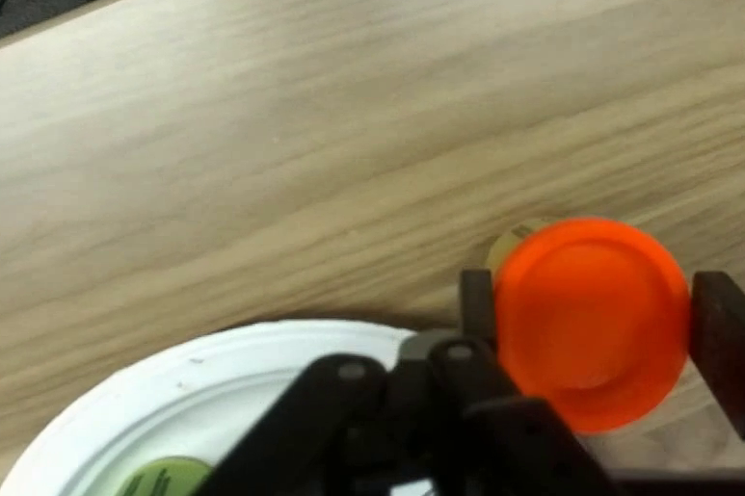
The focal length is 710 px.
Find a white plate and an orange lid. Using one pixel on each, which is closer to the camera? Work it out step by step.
White plate: at (182, 402), depth: about 22.2 cm
Orange lid: at (590, 291), depth: about 16.8 cm
Comparison: 16.8 < 22.2
Closer to the camera: orange lid
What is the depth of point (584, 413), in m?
0.17
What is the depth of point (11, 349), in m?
0.23
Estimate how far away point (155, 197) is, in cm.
22.5
